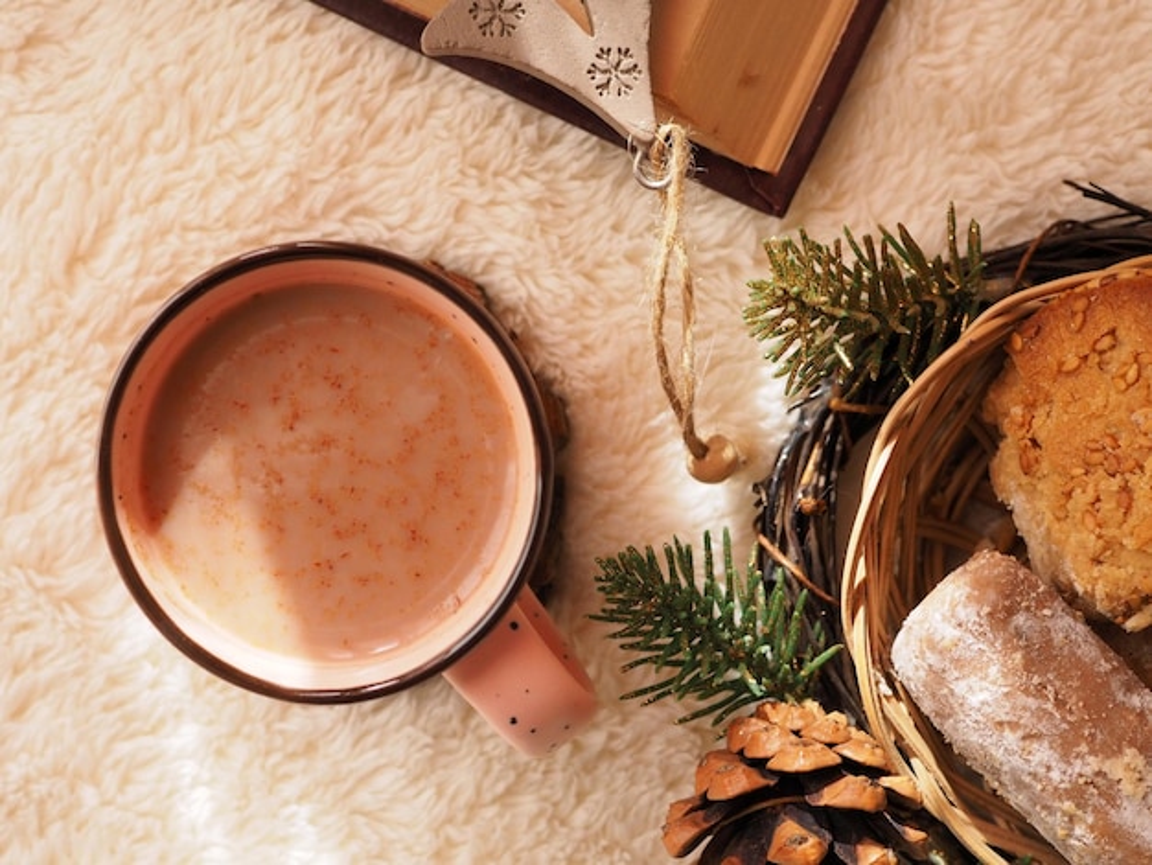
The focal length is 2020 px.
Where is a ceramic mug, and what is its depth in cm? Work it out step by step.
Position in the image: (341, 486)
Edges: (168, 302), (573, 733)
Size in pixels = sqrt((573 - 168)^2 + (733 - 302)^2) = 591 px
Real size ≈ 11.9 cm
Distance = focal length * real size / size in pixels = 2020 * 11.9 / 591 = 40.7 cm
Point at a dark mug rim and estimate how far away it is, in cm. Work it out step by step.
Position in the image: (284, 258)
Edges: (232, 258), (416, 681)
Size in pixels = sqrt((416 - 232)^2 + (681 - 258)^2) = 461 px
Real size ≈ 9.0 cm
Distance = focal length * real size / size in pixels = 2020 * 9.0 / 461 = 39.4 cm
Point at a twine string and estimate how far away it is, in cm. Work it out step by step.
Position in the image: (659, 282)
Edges: (659, 127), (700, 477)
Size in pixels = sqrt((700 - 659)^2 + (477 - 127)^2) = 352 px
Real size ≈ 6.6 cm
Distance = focal length * real size / size in pixels = 2020 * 6.6 / 352 = 37.9 cm
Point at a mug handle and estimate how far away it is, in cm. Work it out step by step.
Position in the image: (527, 680)
Edges: (497, 622), (560, 744)
Size in pixels = sqrt((560 - 497)^2 + (744 - 622)^2) = 137 px
Real size ≈ 2.7 cm
Distance = focal length * real size / size in pixels = 2020 * 2.7 / 137 = 39.8 cm
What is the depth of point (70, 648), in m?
0.434
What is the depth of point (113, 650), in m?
0.434
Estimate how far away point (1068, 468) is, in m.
0.374
